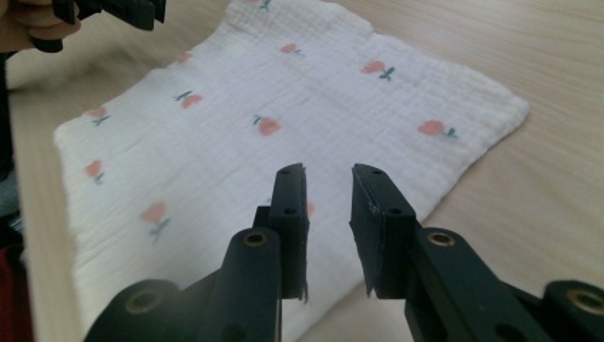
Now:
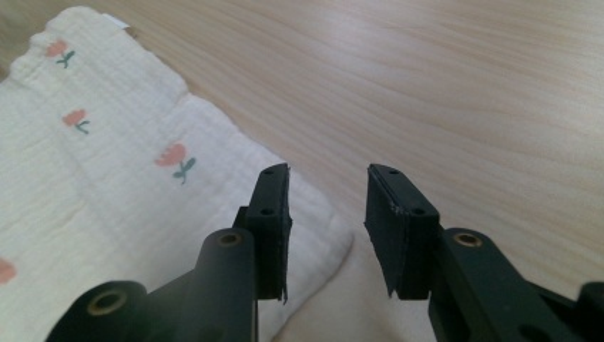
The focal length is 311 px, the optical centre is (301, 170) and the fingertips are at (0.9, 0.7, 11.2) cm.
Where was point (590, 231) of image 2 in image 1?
out of view
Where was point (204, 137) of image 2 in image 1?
[395, 57]
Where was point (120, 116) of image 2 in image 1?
[323, 48]
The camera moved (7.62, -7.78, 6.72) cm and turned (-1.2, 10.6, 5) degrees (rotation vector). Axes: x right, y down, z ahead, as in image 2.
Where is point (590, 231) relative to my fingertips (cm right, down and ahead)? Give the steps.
In image 1: out of view, so can't triangulate
Depth by eye ≈ 12.3 cm
Right of the camera = (x − centre x) × depth ÷ focal length = (590 − 301) × 12.3 ÷ 311 = 11.4 cm
Down from the camera = (y − centre y) × depth ÷ focal length = (231 − 170) × 12.3 ÷ 311 = 2.4 cm
From the fingertips = (right, down, depth) − fingertips = (11.4, 2.4, 12.3) − (0.9, 0.7, 11.2) = (10.5, 1.7, 1.1) cm
Between the fingers? no
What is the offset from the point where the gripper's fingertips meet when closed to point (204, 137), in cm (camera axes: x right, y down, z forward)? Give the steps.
In image 1: (395, 57)
Lens distortion: small
Corrected for the turn = (395, 57) rotated by (1.2, -10.6, -5) degrees = (325, 49)
Disparity in x = 325 − 204 = 121 px
Pixels from centre = 325 − 301 = 24 px
Depth = (focal length × move right − pixels from centre × move ahead) ÷ disparity = (311 × 7.62 − 24 × 6.72) ÷ 121 = (2369.82 − 161.28) ÷ 121 = 2208.54 ÷ 121 = 18.3 cm
Right of the camera = (x − centre x) × depth ÷ focal length = (204 − 301) × 18.3 ÷ 311 = -5.7 cm
Down from the camera = (y − centre y) × depth ÷ focal length = (137 − 170) × 18.3 ÷ 311 = -1.9 cm
From the fingertips = (right, down, depth) − fingertips = (-5.7, -1.9, 18.3) − (0.9, 0.7, 11.2) = (-6.6, -2.6, 7.1) cm
Between the fingers? no
